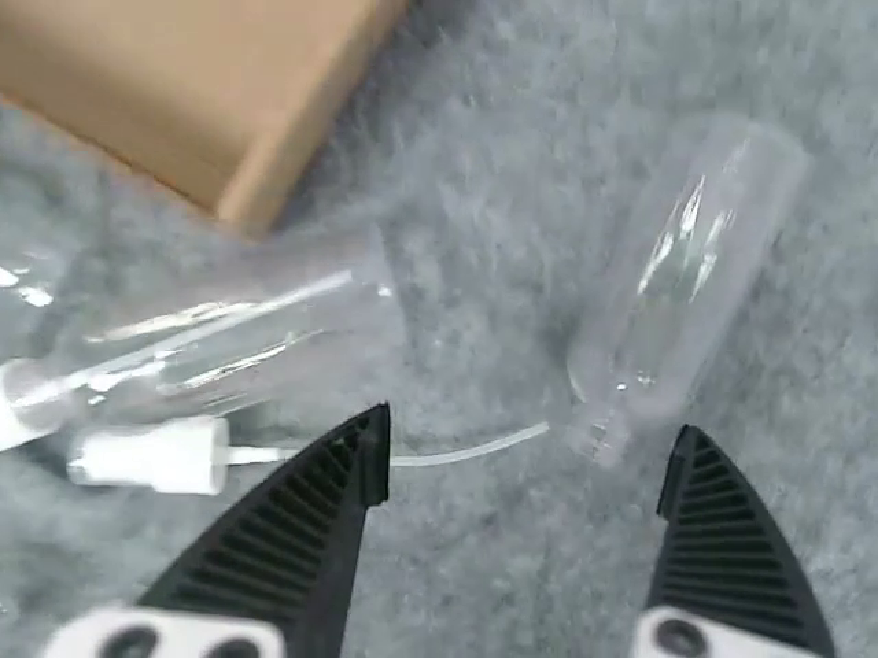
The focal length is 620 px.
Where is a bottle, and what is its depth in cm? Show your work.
Position in the image: (299, 314)
Opposite edges: (178, 289), (210, 415)
Apparent size = √((210 - 178)² + (415 - 289)²) = 130 px
Physical size ≈ 4.2 cm
Distance = focal length · physical size / apparent size = 620 · 4.2 / 130 = 20.0 cm
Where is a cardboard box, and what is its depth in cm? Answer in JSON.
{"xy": [214, 96], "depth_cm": 19.4}
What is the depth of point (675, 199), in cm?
22.0
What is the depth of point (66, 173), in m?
0.19
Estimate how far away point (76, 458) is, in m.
0.20
